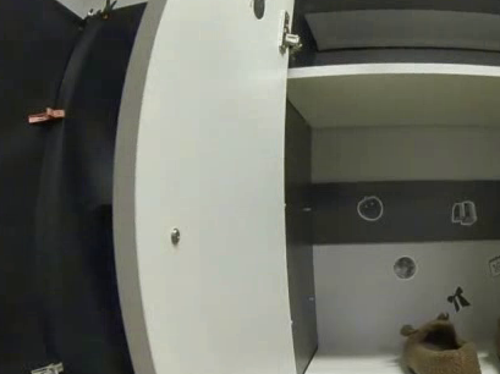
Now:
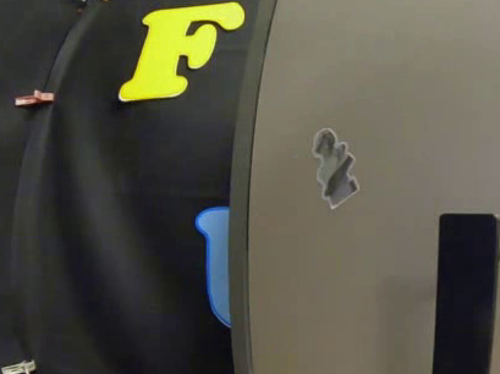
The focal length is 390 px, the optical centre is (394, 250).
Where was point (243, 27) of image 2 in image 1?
hidden
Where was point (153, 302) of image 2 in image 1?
hidden
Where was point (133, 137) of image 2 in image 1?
hidden
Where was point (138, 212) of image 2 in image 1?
hidden
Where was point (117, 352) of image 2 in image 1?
hidden
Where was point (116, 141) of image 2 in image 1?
hidden
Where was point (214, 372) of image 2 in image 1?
hidden
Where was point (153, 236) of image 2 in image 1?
hidden
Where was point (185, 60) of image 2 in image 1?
hidden
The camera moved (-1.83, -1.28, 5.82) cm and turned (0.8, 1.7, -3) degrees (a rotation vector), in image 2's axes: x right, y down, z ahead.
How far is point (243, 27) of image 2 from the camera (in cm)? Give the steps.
In image 1: hidden, so can't triangulate
Estimated depth ≈ 76.2 cm
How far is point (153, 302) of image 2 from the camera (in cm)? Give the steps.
In image 1: hidden, so can't triangulate
Estimated depth ≈ 76.3 cm
